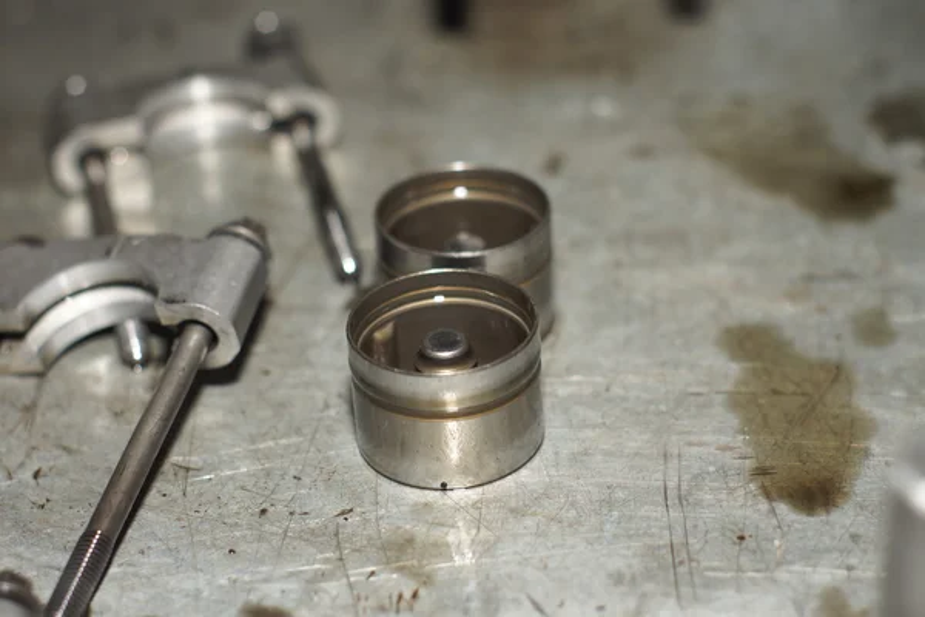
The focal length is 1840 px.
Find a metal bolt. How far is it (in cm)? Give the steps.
Location: (108, 229)
Edges: (71, 77), (139, 367)
Span in the image = √((139 − 71)² + (367 − 77)²) = 298 px
Actual span ≈ 6.2 cm
Distance from the camera = focal length × actual span ÷ span in the image = 1840 × 6.2 ÷ 298 = 38.3 cm
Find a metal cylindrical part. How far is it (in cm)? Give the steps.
Location: (452, 381)
Edges: (438, 270), (454, 488)
Span in the image = √((454 − 438)² + (488 − 270)²) = 219 px
Actual span ≈ 3.8 cm
Distance from the camera = focal length × actual span ÷ span in the image = 1840 × 3.8 ÷ 219 = 31.9 cm
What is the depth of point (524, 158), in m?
0.41
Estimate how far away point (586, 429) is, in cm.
33.3
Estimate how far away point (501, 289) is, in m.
0.33
